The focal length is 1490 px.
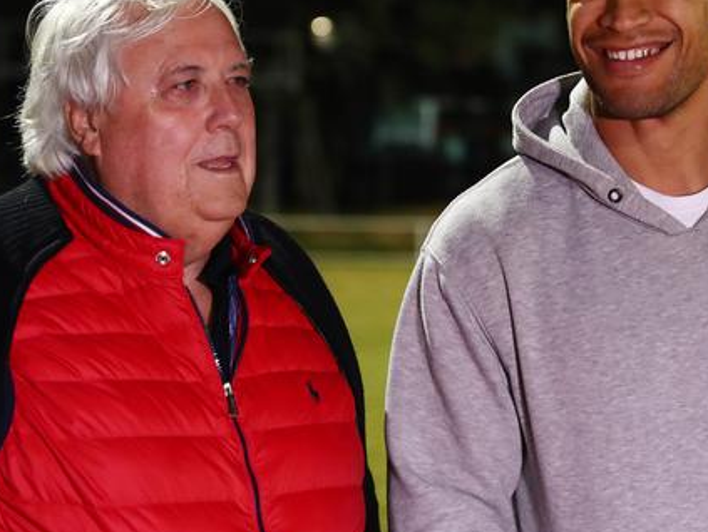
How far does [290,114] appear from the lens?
2829 cm

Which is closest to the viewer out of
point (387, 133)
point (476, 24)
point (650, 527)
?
point (650, 527)

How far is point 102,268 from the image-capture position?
7.53 ft

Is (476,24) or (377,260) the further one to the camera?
(476,24)

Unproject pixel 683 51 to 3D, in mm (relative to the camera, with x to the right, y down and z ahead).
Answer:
(502, -327, 2254)

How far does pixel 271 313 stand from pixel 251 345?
0.10m

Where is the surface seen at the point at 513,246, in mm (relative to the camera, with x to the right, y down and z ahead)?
(238, -29, 2230)

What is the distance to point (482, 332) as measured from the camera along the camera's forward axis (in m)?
2.22

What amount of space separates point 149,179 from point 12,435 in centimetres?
45

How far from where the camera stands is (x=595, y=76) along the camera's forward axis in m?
2.28

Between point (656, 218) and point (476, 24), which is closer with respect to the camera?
point (656, 218)

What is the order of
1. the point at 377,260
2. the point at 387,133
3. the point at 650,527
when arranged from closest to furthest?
the point at 650,527, the point at 377,260, the point at 387,133

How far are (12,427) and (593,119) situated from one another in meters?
1.01

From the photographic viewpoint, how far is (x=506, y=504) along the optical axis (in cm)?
224

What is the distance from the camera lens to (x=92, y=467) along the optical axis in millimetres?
2182

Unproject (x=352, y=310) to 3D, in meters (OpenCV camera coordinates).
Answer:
(-0.02, 0.43, 14.40)

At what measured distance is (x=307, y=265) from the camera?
2.68 m

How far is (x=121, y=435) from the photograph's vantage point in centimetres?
221

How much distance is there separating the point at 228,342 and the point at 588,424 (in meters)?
0.60

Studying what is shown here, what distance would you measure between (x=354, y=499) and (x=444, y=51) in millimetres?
24179

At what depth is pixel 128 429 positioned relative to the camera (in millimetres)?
2211

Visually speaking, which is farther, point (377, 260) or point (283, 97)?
point (283, 97)

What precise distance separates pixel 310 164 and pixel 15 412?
26066 mm
